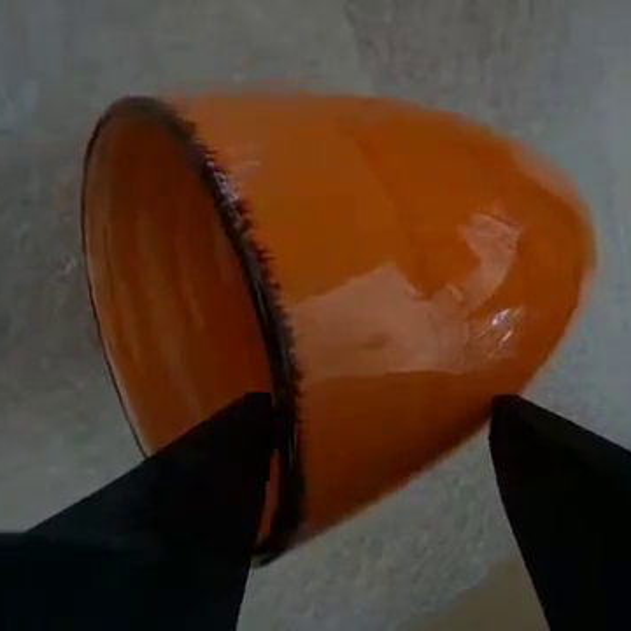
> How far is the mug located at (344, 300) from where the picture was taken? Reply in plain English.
From where the picture was taken, the mug located at (344, 300) is about 8.1cm away.
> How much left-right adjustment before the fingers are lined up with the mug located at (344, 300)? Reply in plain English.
Measured left/right from the fingertips, the mug located at (344, 300) sits 0.8cm to the left.
